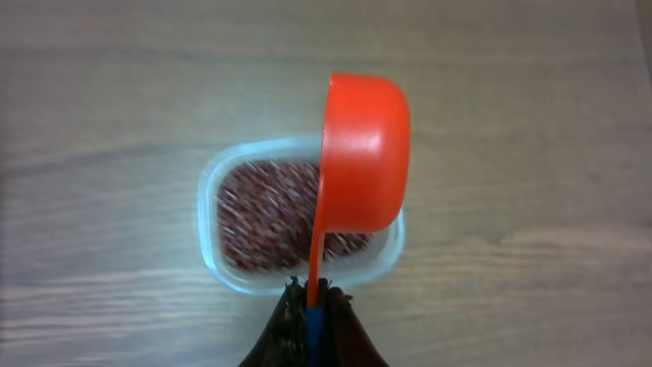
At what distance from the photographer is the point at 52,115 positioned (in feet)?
0.982

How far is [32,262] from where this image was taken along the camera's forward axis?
28.2 cm

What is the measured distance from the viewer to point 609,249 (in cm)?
38.5

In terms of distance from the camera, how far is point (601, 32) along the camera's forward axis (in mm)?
425

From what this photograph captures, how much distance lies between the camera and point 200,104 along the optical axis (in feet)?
1.064

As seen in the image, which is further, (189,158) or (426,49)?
(426,49)

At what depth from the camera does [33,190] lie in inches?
11.39

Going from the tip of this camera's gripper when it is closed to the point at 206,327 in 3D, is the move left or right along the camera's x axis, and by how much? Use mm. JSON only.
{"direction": "left", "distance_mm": 107}

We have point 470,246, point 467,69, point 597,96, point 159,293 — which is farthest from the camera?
point 597,96

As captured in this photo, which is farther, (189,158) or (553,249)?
(553,249)

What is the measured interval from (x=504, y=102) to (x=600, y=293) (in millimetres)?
244

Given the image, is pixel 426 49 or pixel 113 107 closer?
pixel 113 107

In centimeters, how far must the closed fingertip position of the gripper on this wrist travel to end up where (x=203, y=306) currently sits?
24.8

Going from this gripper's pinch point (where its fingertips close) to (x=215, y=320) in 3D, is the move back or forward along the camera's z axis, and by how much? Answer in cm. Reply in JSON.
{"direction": "forward", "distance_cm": 20.8}

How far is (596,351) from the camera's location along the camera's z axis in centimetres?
36.4

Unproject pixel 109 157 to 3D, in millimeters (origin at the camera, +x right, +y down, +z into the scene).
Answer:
(-198, -23, 303)

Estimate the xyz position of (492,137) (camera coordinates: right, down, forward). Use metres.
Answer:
(0.194, -0.051, 0.376)

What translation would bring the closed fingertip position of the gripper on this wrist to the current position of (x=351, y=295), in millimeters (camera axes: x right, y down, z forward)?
(29, 77, 232)

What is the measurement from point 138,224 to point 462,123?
1.147 ft

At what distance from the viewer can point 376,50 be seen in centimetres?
36.5

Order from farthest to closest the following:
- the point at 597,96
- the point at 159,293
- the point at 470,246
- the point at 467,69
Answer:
the point at 597,96, the point at 467,69, the point at 470,246, the point at 159,293

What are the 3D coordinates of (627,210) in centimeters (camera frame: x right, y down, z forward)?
(36.7, 3.5, 39.6)

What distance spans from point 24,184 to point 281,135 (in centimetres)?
23.1

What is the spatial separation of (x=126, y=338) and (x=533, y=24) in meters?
0.561

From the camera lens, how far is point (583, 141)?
1.306ft

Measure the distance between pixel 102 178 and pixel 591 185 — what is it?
532 millimetres

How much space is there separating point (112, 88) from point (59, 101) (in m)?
0.047
